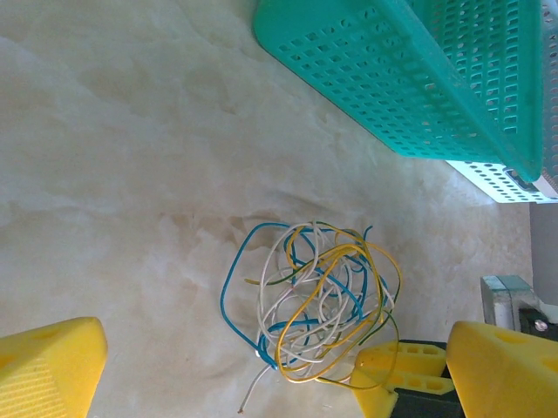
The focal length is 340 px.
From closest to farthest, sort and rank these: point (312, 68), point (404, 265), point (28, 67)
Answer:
point (28, 67)
point (312, 68)
point (404, 265)

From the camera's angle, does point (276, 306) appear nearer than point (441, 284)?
Yes

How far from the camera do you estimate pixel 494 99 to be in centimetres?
30.2

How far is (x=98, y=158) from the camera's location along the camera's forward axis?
0.531 feet

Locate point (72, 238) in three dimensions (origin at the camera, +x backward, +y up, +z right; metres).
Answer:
(-0.152, -0.012, -0.090)

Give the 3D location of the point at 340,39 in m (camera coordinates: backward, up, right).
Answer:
(-0.188, 0.095, 0.037)

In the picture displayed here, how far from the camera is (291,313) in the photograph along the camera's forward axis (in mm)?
229

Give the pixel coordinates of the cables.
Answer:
(314, 300)

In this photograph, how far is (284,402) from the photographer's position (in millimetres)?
219

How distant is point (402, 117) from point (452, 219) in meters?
0.202

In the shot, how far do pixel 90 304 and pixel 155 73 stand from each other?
122mm

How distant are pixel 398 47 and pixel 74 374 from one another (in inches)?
7.29

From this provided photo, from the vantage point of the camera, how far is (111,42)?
6.69 inches

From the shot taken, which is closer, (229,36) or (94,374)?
(94,374)

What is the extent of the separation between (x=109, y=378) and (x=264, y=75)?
0.199 meters

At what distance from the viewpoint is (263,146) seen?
0.227 metres

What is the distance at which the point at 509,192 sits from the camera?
1.453 ft

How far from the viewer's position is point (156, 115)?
7.17 inches

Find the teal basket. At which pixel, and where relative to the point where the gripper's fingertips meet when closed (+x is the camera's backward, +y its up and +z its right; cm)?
[411,78], offset (-10.2, 11.1, 7.8)
